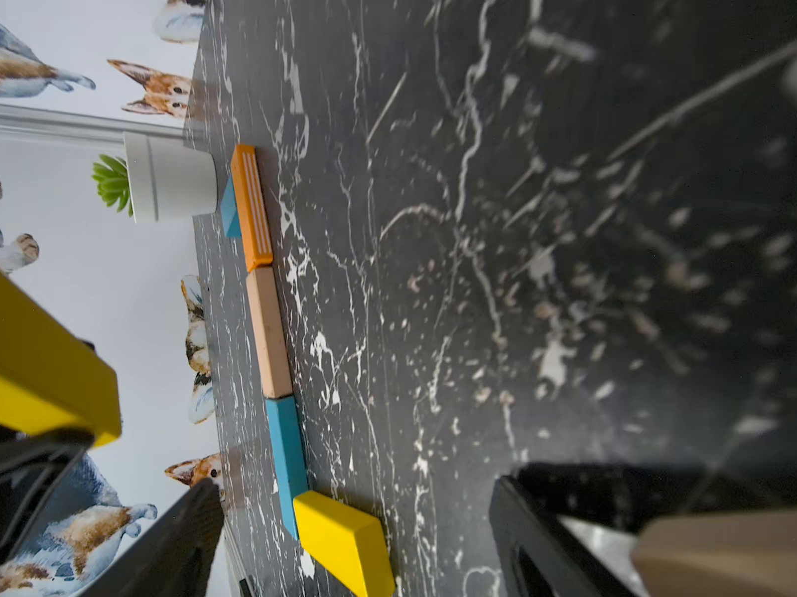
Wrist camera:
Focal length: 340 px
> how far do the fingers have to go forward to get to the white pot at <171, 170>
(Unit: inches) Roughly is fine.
The white pot at <171, 170> is 13 inches ahead.
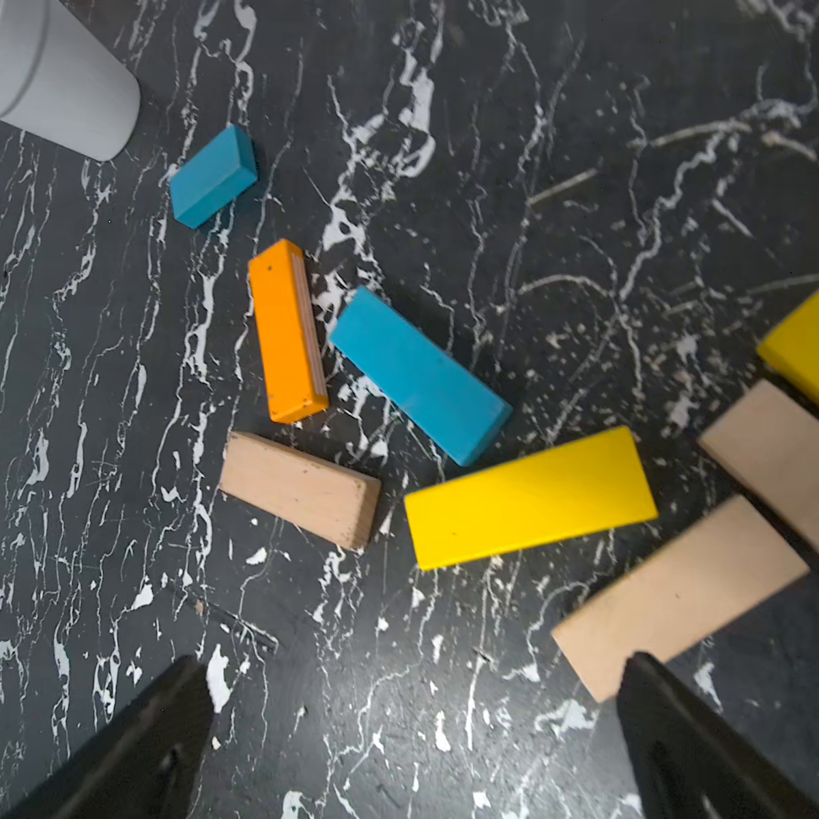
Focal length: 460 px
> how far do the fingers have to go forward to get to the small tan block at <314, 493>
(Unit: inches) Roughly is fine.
The small tan block at <314, 493> is 5 inches ahead.
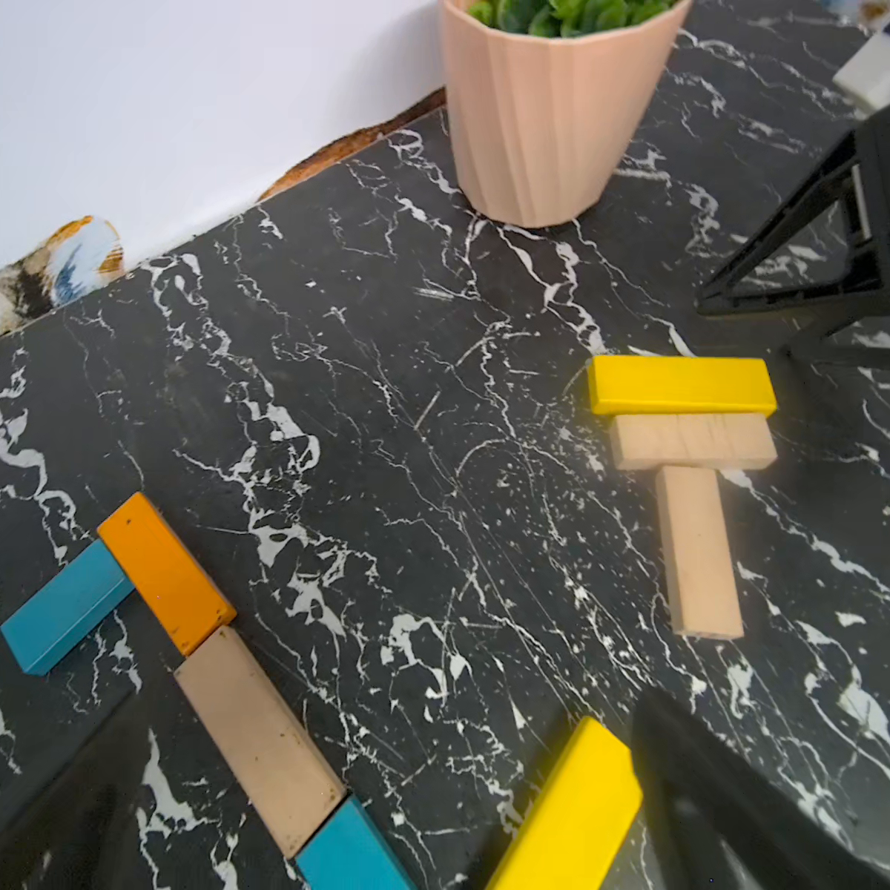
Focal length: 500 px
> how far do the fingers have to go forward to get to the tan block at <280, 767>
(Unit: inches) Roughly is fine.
The tan block at <280, 767> is 3 inches ahead.
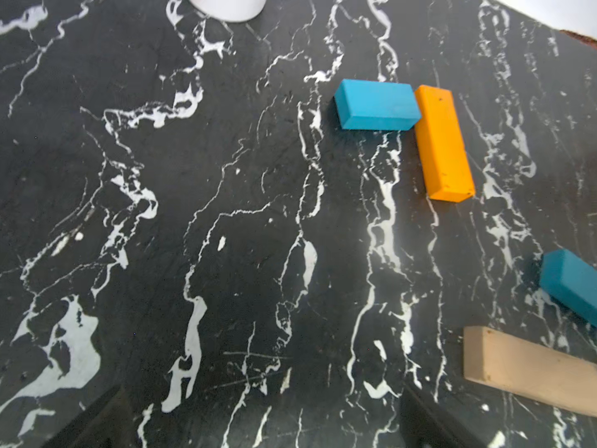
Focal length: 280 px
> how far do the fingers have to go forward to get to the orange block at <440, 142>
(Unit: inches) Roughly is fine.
The orange block at <440, 142> is 6 inches ahead.
